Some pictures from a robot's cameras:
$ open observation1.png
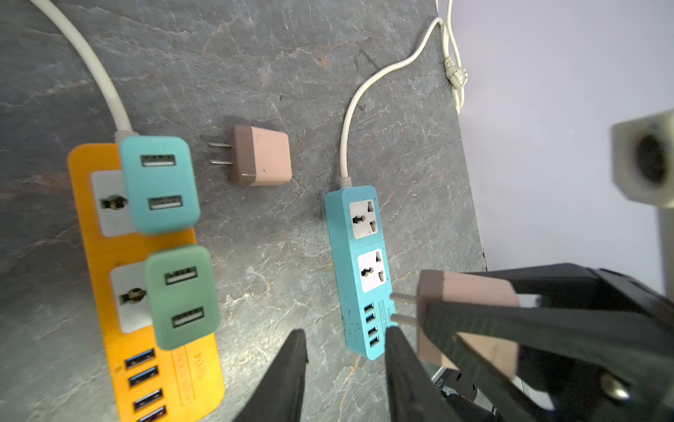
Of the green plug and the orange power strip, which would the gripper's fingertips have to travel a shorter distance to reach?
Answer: The green plug.
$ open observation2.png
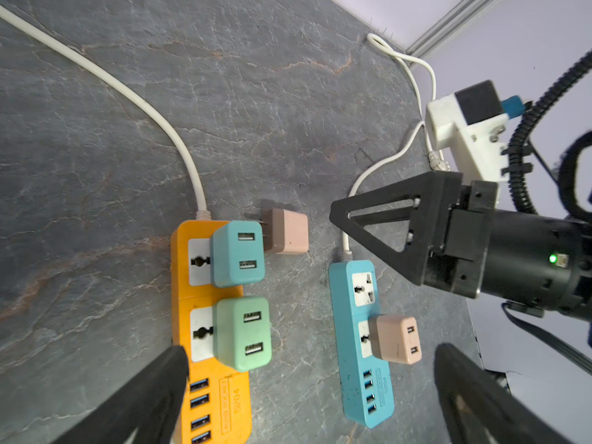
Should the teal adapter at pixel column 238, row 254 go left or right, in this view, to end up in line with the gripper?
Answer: Right.
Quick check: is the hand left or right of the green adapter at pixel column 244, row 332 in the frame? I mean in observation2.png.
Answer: Right.
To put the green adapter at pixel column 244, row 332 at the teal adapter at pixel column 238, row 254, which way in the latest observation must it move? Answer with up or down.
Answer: Up.
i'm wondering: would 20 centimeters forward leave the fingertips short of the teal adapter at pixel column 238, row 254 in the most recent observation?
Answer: No.
